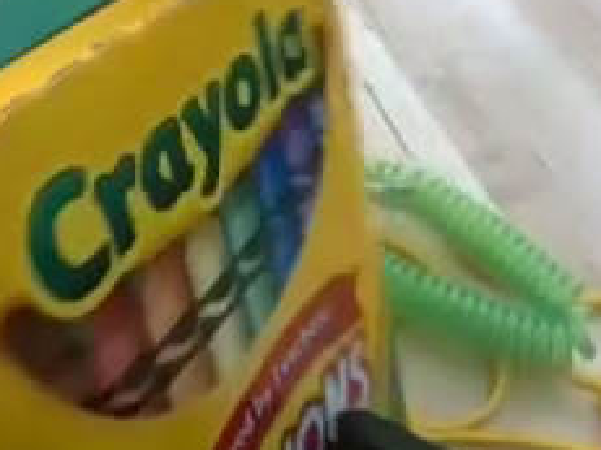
what depth is the spot at (321, 6) at
(A) 12.8 in
(B) 2.2 in
(C) 3.9 in
(D) 7.1 in
(C)
Give me the depth of the spot at (391, 120).
(A) 1.4 in
(B) 8.2 in
(C) 2.6 in
(D) 4.6 in
(B)
Which is closer to the camera if you compare the spot at (55, 287) and the spot at (547, 61)?
(A) the spot at (547, 61)
(B) the spot at (55, 287)
(B)
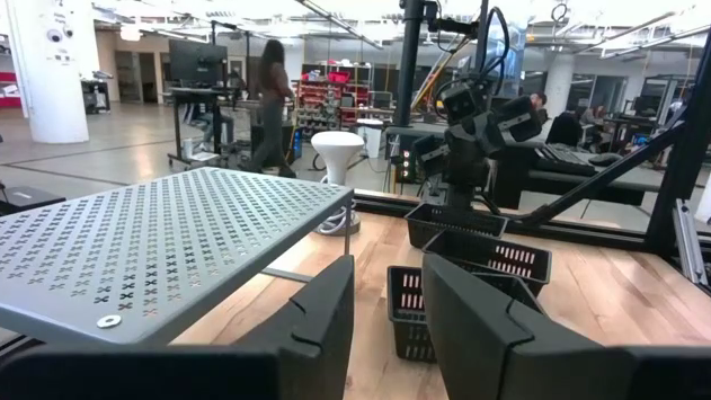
what depth is the spot at (633, 106) at
(A) 146.1 in
(B) 76.2 in
(C) 39.7 in
(A)
Give me the depth of the spot at (335, 50).
(A) 329.3 in
(B) 647.9 in
(C) 167.4 in
(C)
Which is closer to the camera if you compare the spot at (320, 64) and the spot at (298, 337)?
(A) the spot at (320, 64)
(B) the spot at (298, 337)
(B)
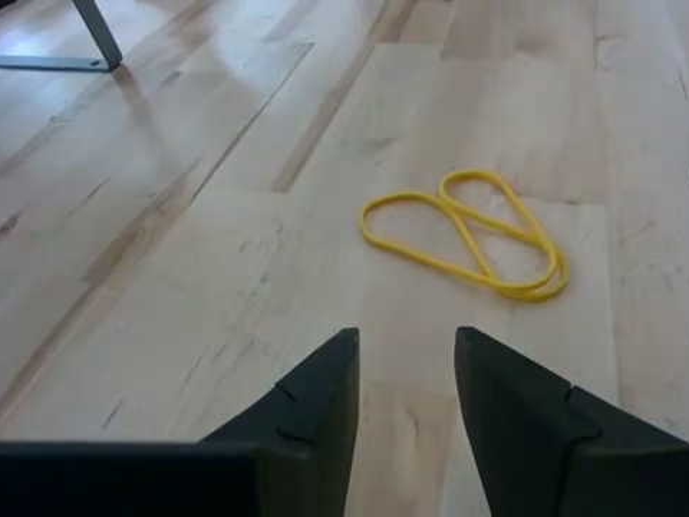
what depth is the spot at (33, 158) at
(A) 7.0 in
(B) 10.4 in
(C) 4.8 in
(B)
Give me the depth of the spot at (105, 387).
(A) 10.3 in
(B) 3.5 in
(C) 2.0 in
(D) 6.0 in
(D)
Which is closer to the camera if you compare the spot at (577, 92) and the spot at (141, 249)?
(A) the spot at (141, 249)
(B) the spot at (577, 92)
(A)
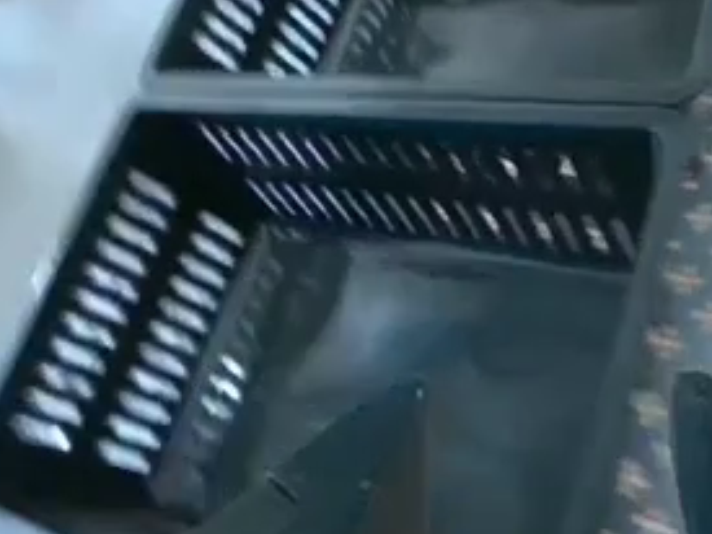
what depth is the spot at (666, 213) at
(A) 7.8 in
(B) 3.8 in
(A)
Give me the depth of the spot at (73, 50).
(A) 54.4 in
(B) 21.8 in
(C) 34.4 in
(D) 86.1 in
(D)
Which is closer to the camera if you compare the spot at (363, 371) and the spot at (710, 392)?
(A) the spot at (710, 392)
(B) the spot at (363, 371)
(A)
